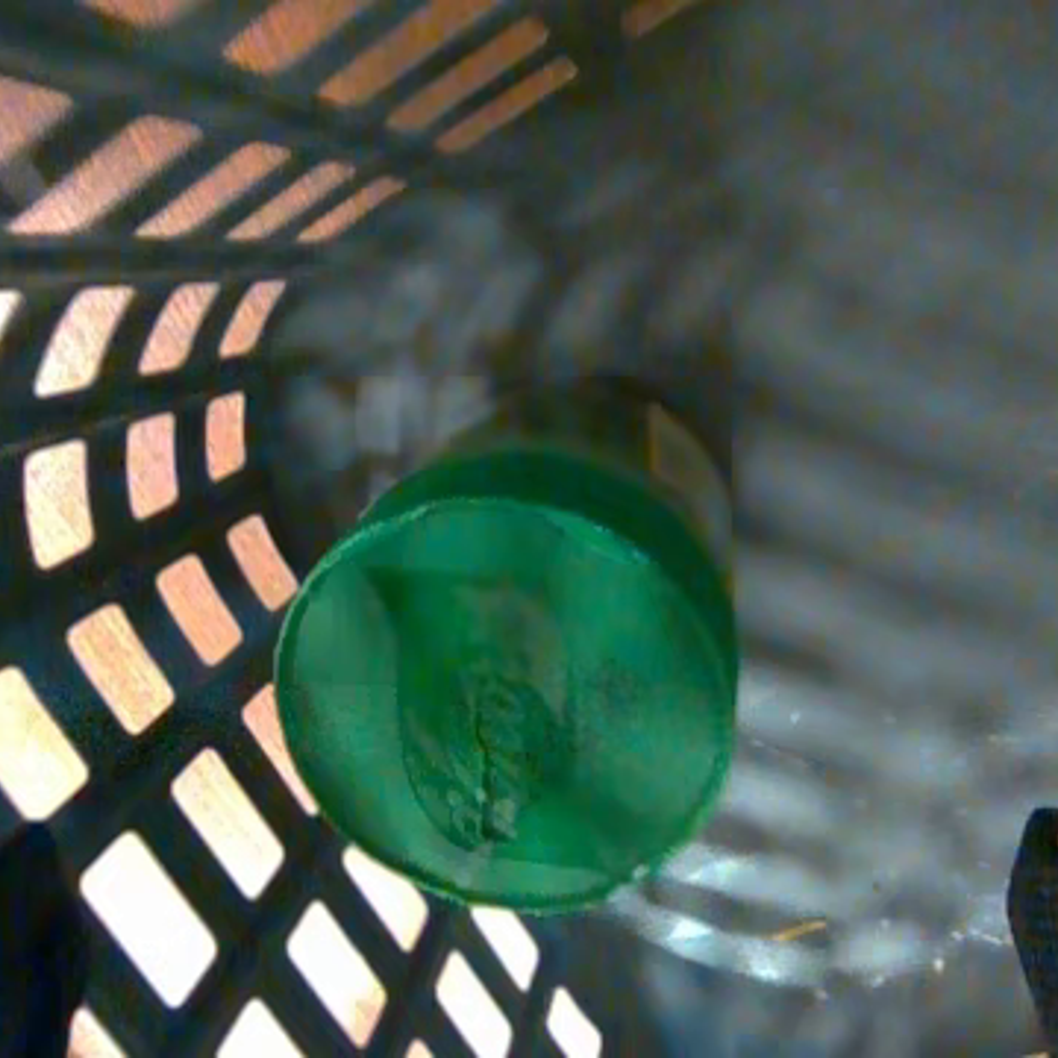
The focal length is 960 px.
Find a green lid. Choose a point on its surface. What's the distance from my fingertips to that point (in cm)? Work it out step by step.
Where the fingertips would meet: at (537, 869), depth ≈ 9.5 cm
Green lid: at (506, 656), depth ≈ 13.0 cm
Ahead = object depth - fingertip depth = 13.0 - 9.5 = 3.5 cm
Right of the fingertips ≈ -0.5 cm
Down from the fingertips ≈ -1.7 cm
Distance = √(ahead² + right² + down²) = √(3.5² + (-0.5)² + (-1.7)²) = 3.9 cm
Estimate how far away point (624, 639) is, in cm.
12.7
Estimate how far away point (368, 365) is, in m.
0.207
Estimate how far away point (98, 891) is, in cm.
14.0
